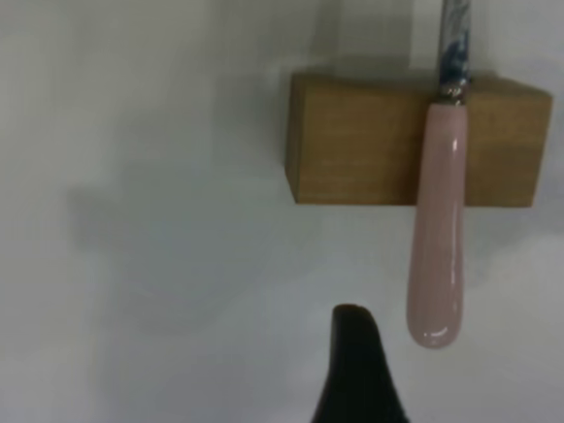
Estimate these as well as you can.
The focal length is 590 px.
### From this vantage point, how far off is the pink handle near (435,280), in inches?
About 5.6 inches.

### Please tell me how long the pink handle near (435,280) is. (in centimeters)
I'd guess 5.8 centimeters.

